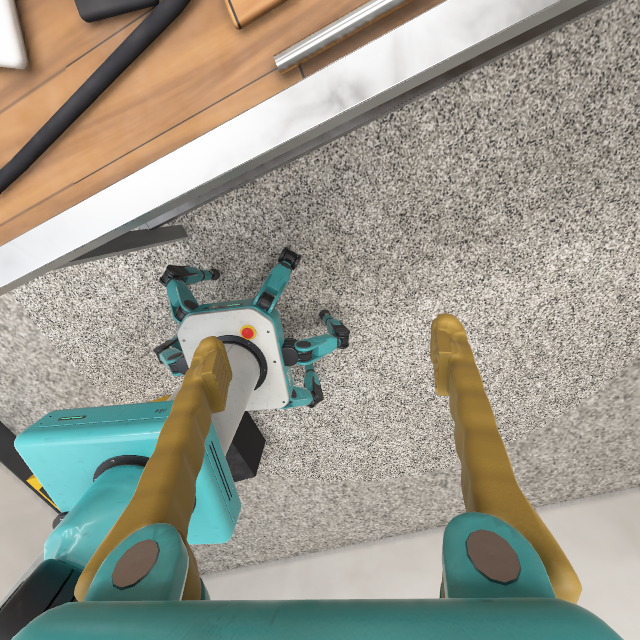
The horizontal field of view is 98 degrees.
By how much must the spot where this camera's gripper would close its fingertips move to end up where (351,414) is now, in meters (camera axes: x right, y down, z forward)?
(0.157, 0.465, 1.246)

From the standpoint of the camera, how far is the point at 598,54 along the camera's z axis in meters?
0.855

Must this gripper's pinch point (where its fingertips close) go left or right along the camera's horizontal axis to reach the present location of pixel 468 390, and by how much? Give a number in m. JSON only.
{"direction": "right", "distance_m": 0.053}

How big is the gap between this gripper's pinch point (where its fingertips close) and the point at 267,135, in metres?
0.231

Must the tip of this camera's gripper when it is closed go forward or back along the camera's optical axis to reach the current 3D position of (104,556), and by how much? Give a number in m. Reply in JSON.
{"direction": "back", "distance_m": 0.109}

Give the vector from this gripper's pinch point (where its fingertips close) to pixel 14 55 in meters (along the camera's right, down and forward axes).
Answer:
(-0.308, -0.280, 0.101)

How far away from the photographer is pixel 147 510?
0.252ft

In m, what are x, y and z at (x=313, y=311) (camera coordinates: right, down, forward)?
(-0.028, -0.037, 1.218)

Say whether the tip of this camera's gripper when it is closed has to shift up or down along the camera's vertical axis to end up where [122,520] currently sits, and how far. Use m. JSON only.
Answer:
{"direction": "down", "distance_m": 0.037}

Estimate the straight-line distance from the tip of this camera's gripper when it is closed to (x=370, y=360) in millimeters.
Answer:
1158

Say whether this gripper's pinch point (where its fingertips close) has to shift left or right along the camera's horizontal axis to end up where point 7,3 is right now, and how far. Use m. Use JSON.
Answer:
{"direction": "left", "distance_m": 0.301}

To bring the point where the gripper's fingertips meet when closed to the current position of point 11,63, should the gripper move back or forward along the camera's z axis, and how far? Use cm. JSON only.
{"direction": "forward", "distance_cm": 10.4}

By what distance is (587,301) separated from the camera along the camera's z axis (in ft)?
3.761

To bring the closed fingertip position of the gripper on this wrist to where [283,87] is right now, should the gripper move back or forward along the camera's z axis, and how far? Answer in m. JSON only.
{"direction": "forward", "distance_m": 0.114}

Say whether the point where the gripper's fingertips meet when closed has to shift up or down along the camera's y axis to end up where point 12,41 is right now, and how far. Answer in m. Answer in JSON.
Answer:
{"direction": "up", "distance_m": 0.291}

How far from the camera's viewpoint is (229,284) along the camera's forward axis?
118.8 centimetres

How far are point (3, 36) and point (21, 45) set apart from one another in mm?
12

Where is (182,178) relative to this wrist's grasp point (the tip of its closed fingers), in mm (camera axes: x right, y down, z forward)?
(-150, -167, 119)

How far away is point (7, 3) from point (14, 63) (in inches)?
1.83

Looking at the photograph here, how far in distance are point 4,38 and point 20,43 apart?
1.1cm
